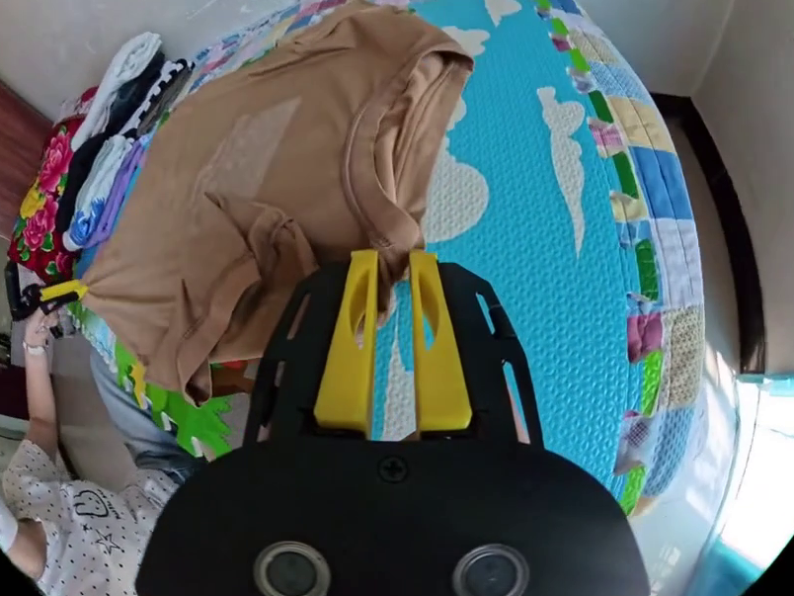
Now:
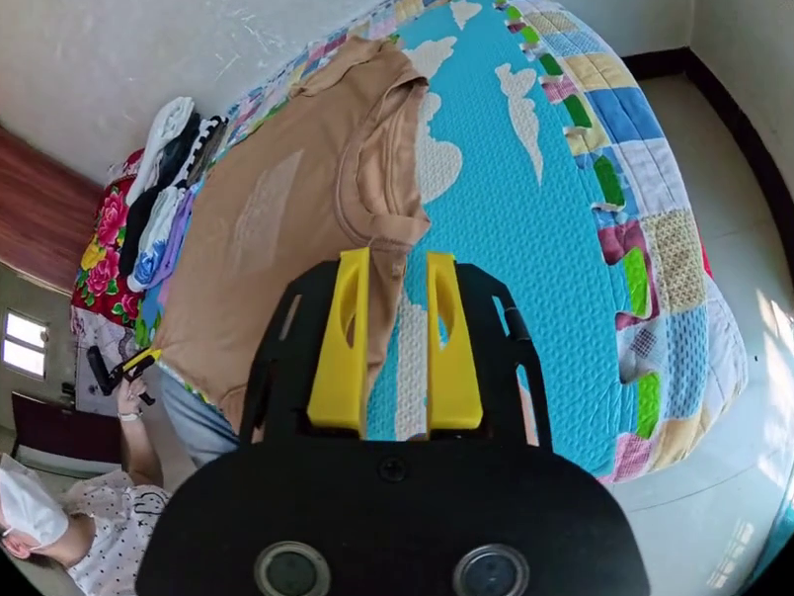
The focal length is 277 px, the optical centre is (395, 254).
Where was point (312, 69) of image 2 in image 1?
[301, 25]
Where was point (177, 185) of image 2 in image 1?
[125, 134]
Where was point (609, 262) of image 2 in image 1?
[630, 358]
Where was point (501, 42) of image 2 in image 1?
[544, 58]
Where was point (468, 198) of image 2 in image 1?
[492, 250]
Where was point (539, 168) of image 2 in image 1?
[579, 235]
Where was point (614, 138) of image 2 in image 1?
[652, 212]
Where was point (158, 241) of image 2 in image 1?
[97, 199]
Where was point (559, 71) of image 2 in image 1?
[609, 116]
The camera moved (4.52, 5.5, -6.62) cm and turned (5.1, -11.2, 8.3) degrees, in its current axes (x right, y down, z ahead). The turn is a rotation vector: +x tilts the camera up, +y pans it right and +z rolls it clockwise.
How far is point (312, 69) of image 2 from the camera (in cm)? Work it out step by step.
In image 1: (301, 25)
Lens distortion: too large to triangulate
Depth by eye ≈ 68.4 cm
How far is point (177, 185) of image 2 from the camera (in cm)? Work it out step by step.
In image 1: (125, 134)
Lens distortion: too large to triangulate
Depth by eye ≈ 81.7 cm
